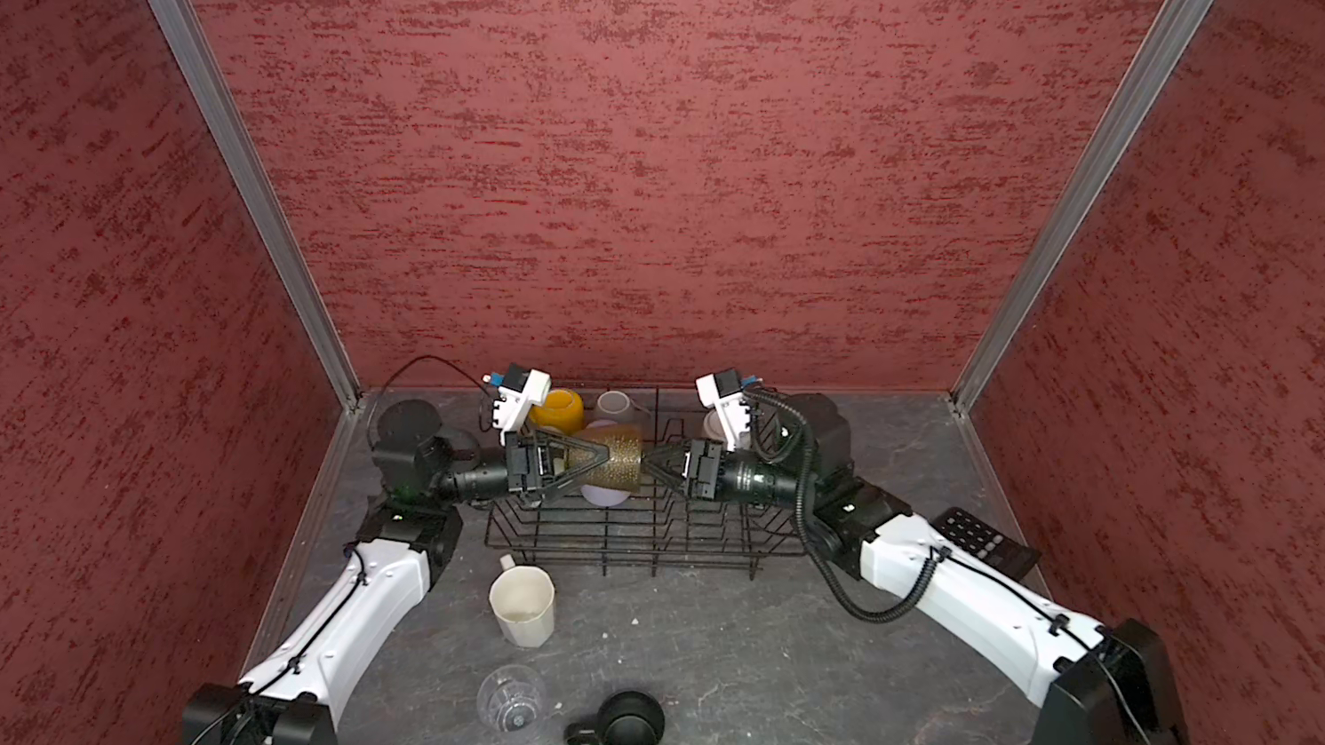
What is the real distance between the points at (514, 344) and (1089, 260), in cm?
93.0
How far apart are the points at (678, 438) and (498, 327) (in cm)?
58.6
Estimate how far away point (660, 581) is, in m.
0.986
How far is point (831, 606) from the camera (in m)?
0.964
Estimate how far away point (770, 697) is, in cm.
87.6
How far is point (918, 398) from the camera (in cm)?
124.5
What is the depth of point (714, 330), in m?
1.161
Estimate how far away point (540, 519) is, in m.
1.037
